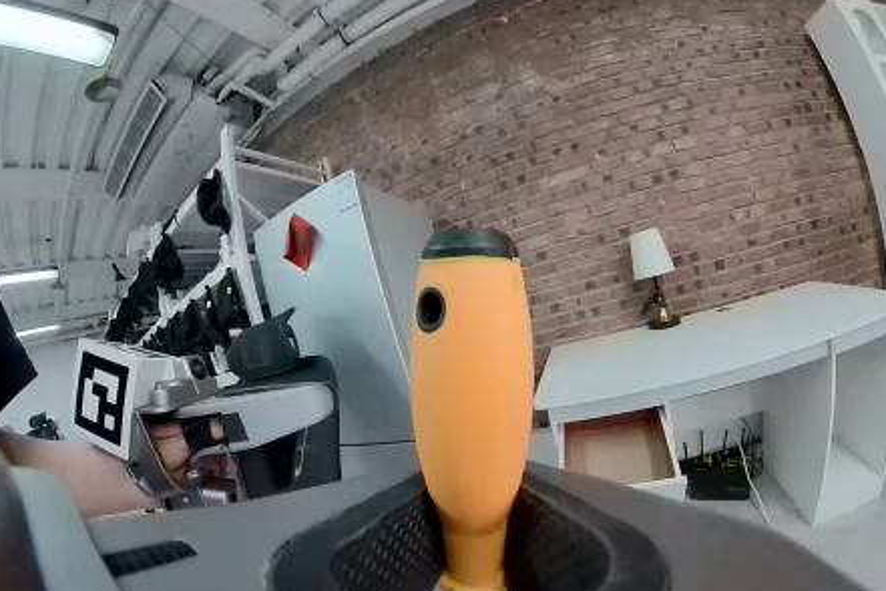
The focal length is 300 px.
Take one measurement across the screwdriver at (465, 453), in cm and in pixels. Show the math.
Real span: about 2.9 cm
Opposite edges: (418, 453), (527, 453)
Span in the image = 527 - 418 = 109 px
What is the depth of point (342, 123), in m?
1.563
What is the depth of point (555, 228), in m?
1.287
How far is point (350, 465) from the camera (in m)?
1.004
